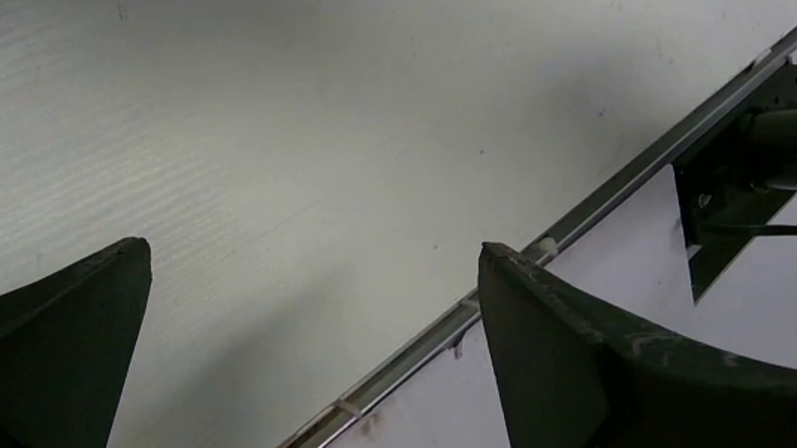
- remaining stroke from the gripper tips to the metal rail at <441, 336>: 57 millimetres
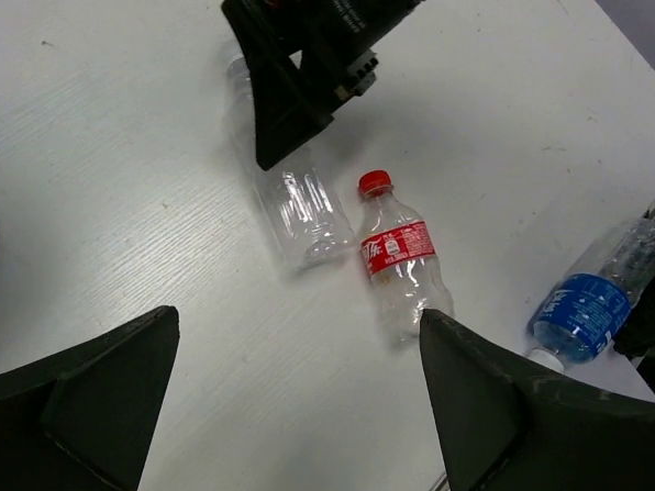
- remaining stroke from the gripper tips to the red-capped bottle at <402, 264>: 154 millimetres
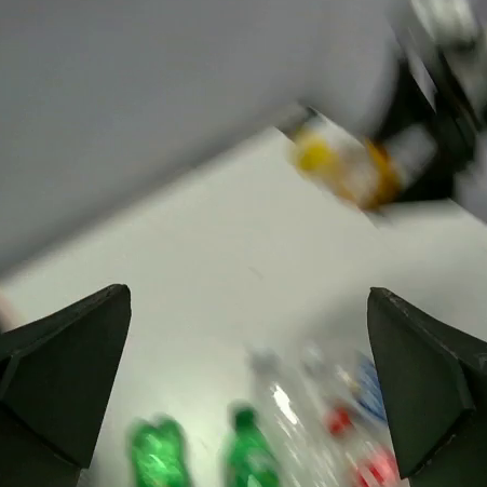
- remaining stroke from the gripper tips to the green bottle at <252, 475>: 9 millimetres
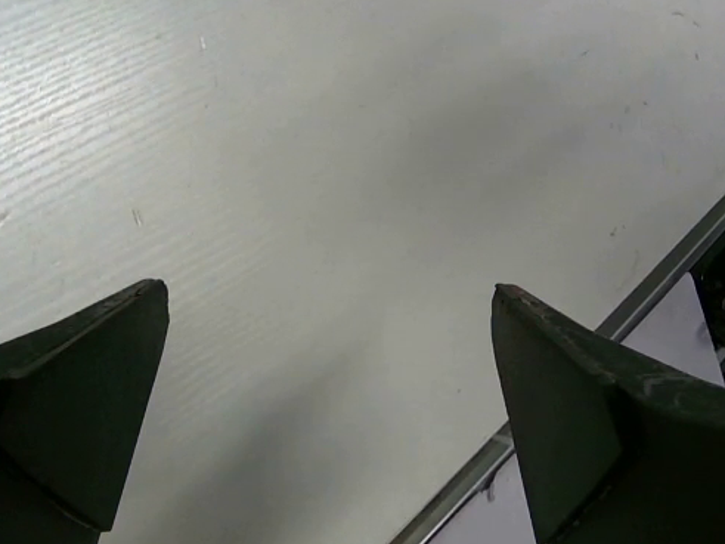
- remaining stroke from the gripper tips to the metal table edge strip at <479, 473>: 16 millimetres
